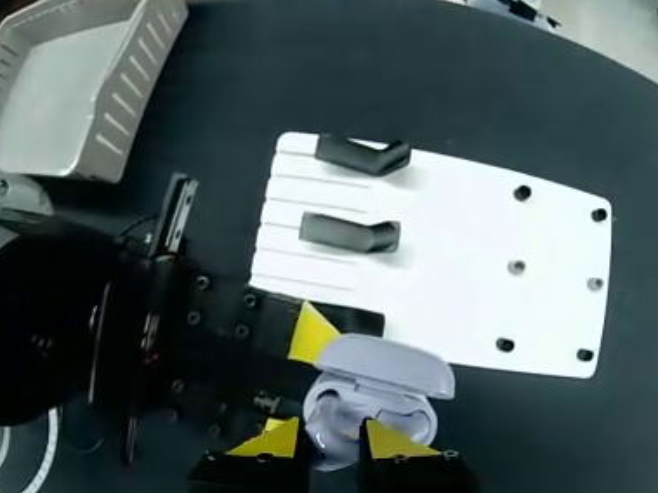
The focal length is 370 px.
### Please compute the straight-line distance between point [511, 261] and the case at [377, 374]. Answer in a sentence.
In the real scene, point [511, 261] and the case at [377, 374] are separated by 199 millimeters, point to point.

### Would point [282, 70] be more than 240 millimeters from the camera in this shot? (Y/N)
Y

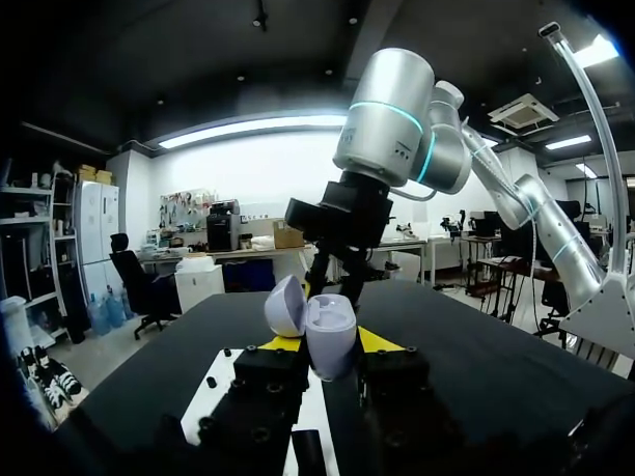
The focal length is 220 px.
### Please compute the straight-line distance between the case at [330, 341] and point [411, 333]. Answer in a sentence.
In the real scene, the case at [330, 341] and point [411, 333] are separated by 312 millimeters, point to point.

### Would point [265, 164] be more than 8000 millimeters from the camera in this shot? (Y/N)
N

